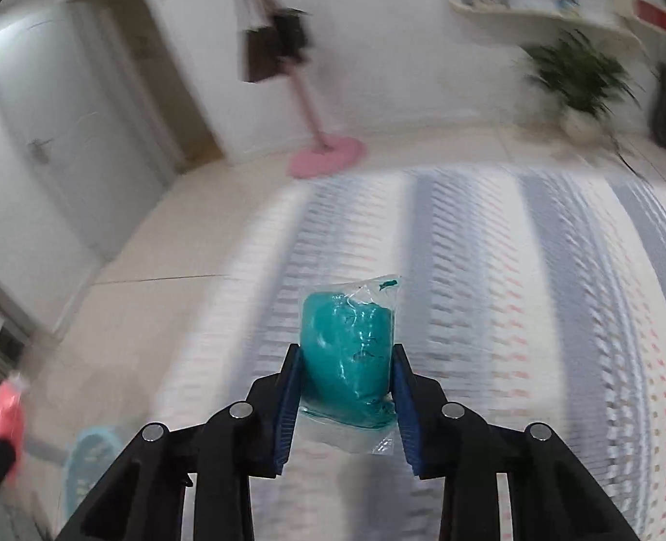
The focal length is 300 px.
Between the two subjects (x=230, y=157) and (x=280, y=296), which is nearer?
(x=280, y=296)

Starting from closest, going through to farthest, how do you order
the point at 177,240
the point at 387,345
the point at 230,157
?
the point at 387,345 < the point at 177,240 < the point at 230,157

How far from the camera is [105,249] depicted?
1.516 m

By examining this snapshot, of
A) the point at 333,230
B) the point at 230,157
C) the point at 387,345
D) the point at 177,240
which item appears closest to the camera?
the point at 387,345

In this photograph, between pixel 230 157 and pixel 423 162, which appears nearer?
pixel 423 162

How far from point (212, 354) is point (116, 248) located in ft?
6.279

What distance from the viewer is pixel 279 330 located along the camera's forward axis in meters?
0.230

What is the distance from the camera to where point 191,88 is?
4.498ft

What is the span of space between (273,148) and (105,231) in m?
1.218

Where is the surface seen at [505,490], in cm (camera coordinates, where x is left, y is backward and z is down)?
(-8.9, -10.5, 11.5)

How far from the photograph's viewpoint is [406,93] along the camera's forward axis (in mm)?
1208

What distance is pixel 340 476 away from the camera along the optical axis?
0.145m

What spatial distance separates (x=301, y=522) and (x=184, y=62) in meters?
1.920

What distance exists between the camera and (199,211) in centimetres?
145.9

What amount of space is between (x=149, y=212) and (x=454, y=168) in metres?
2.180

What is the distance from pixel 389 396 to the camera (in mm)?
104

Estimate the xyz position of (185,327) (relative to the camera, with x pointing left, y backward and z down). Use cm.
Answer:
(48.3, -87.9, 18.2)

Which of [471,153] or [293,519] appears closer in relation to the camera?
[293,519]

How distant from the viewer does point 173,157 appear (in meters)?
2.117

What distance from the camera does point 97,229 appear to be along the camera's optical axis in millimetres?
1461

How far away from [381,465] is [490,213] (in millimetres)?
226

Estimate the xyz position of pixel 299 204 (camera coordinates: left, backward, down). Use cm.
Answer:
(3.8, -33.0, -7.4)

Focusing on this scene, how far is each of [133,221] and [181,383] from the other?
201.0 cm
